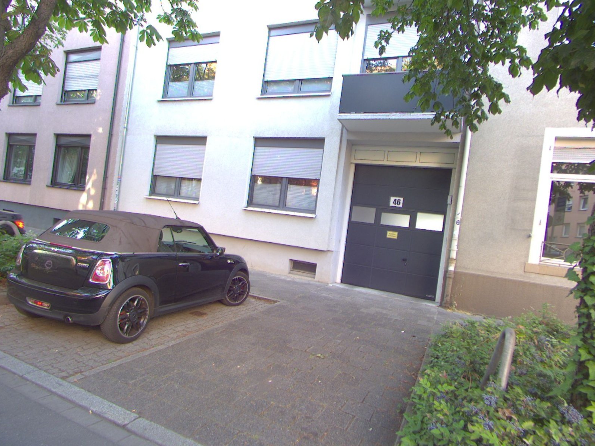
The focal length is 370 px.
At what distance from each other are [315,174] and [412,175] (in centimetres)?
238

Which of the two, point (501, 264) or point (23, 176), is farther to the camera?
point (23, 176)

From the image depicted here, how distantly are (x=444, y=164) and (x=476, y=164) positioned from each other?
810 millimetres

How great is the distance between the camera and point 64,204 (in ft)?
43.6

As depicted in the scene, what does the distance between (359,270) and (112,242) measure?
6541 millimetres

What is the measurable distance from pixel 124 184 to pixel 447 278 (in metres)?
10.2

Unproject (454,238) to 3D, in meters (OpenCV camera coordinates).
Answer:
(3.38, 0.32, 7.88)

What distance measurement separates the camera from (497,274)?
7.59 metres

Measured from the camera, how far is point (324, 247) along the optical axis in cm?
910

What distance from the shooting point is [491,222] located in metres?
7.71

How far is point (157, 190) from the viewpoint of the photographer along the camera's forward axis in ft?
38.6

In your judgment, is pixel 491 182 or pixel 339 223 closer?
pixel 491 182

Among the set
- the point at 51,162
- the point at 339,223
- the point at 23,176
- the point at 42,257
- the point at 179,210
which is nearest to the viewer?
the point at 42,257

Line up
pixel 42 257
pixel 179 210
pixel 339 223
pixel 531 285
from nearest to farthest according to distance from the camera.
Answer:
pixel 42 257 → pixel 531 285 → pixel 339 223 → pixel 179 210

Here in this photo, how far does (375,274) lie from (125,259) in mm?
6508

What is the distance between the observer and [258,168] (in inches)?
398

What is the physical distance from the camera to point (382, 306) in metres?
7.42

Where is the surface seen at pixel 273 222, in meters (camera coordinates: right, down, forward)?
(-0.62, -0.02, 9.73)

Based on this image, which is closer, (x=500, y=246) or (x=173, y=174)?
(x=500, y=246)

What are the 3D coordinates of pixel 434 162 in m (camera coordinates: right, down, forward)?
(3.23, -1.37, 8.73)

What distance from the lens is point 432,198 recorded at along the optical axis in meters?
8.80

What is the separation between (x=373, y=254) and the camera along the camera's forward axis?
929 cm

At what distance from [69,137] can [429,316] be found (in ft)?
44.7
